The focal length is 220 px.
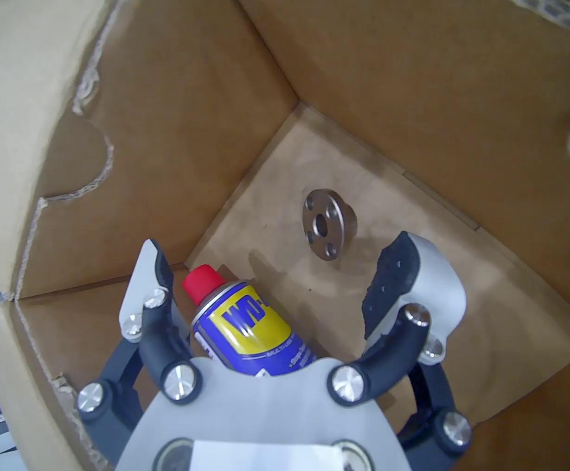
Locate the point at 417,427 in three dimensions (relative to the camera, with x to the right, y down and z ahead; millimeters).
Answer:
(41, 59, 66)

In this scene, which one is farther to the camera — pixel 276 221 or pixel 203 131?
pixel 276 221

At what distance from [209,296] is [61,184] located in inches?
4.88

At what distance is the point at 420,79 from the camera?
71 millimetres

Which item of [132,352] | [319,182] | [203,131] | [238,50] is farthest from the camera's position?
[319,182]

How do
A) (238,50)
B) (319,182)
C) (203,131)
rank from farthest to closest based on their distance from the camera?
(319,182), (203,131), (238,50)

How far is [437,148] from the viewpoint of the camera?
10.4cm

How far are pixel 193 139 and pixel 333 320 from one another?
18.2 cm

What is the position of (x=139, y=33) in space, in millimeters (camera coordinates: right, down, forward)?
(-59, -82, 79)

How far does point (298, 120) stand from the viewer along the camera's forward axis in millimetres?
199

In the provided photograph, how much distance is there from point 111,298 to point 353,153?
0.23m

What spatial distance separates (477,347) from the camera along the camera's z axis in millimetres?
158

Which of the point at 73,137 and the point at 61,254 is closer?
the point at 73,137

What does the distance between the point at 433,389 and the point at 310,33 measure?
145mm

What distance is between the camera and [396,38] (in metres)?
0.06

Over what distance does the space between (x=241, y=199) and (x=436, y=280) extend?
0.613 ft

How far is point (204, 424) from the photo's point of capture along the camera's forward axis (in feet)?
0.17

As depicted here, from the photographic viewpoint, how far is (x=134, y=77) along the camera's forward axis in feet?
0.29

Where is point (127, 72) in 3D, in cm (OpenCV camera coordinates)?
(-6.8, -7.0, 8.6)

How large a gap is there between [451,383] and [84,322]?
0.28 metres

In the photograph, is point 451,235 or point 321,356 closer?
point 451,235

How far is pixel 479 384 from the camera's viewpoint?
15.8 cm

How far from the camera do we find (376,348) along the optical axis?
0.07m
